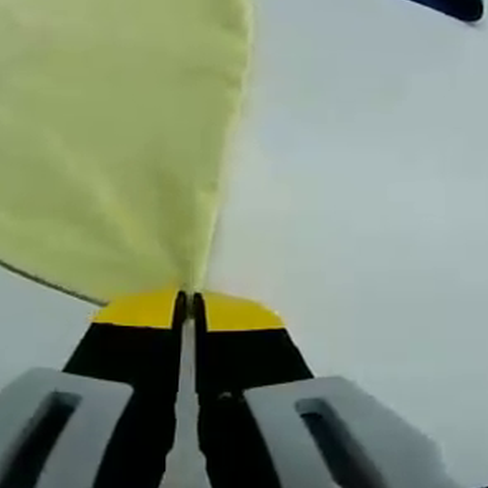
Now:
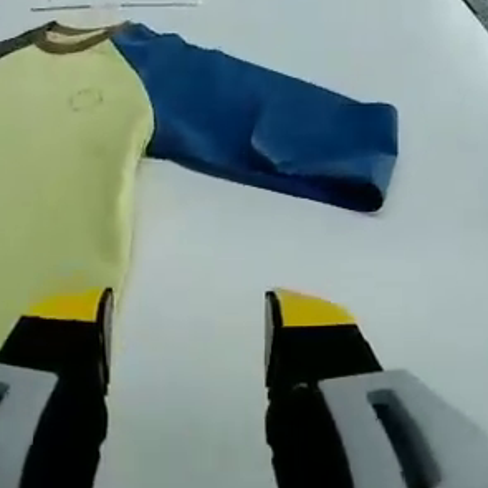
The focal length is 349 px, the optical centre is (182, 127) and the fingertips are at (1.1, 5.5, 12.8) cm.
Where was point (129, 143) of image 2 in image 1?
out of view
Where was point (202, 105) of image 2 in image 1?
out of view
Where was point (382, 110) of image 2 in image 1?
out of view
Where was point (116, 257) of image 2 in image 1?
[239, 25]
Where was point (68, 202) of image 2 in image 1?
out of view
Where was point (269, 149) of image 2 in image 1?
out of view
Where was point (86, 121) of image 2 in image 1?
out of view
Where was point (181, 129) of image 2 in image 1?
out of view
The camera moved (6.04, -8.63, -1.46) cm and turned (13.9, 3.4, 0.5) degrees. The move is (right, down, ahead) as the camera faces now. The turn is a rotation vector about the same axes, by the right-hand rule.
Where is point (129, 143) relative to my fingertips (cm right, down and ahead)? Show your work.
In image 1: out of view, so can't triangulate
Estimated depth ≈ 26.5 cm
Right of the camera = (x − centre x) × depth ÷ focal length = (129 − 182) × 26.5 ÷ 349 = -4.0 cm
Down from the camera = (y − centre y) × depth ÷ focal length = (143 − 127) × 26.5 ÷ 349 = 1.2 cm
Offset = (right, down, depth) − fingertips = (-4.0, 1.2, 26.5) − (1.1, 5.5, 12.8) = (-5.1, -4.3, 13.7) cm
Between the fingers? no
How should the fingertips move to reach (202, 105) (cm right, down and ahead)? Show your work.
In image 1: out of view, so can't triangulate
Estimated depth ≈ 29.5 cm
Right of the camera = (x − centre x) × depth ÷ focal length = (202 − 182) × 29.5 ÷ 349 = 1.7 cm
Down from the camera = (y − centre y) × depth ÷ focal length = (105 − 127) × 29.5 ÷ 349 = -1.9 cm
Offset = (right, down, depth) − fingertips = (1.7, -1.9, 29.5) − (1.1, 5.5, 12.8) = (0.6, -7.4, 16.7) cm
Between the fingers? no
